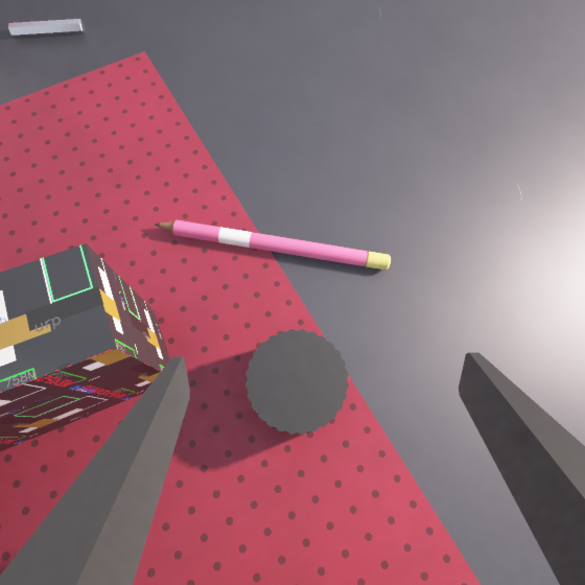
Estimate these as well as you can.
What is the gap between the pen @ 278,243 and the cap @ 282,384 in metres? 0.05m
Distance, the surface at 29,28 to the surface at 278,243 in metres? 0.25m
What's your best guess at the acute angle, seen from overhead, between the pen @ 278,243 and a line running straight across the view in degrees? 9°
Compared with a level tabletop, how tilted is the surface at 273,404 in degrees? 0°
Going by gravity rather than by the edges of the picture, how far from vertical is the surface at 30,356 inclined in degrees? 90°
